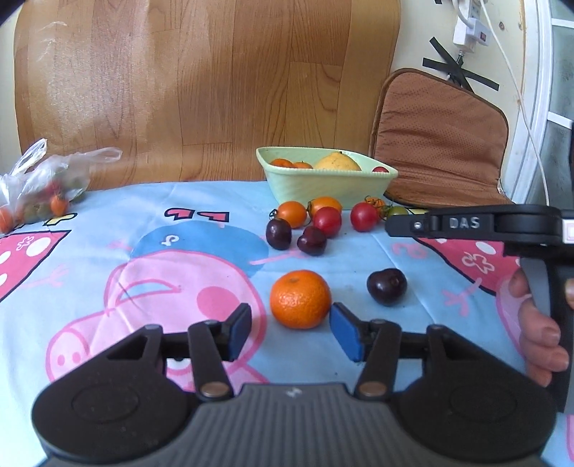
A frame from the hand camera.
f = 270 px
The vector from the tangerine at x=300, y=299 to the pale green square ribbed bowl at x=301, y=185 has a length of 17 cm.
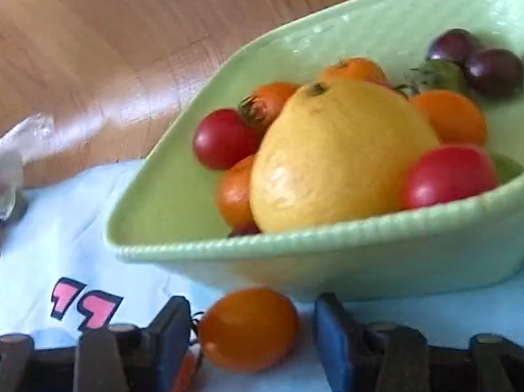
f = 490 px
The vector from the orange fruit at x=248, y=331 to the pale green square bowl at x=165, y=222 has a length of 8 cm.
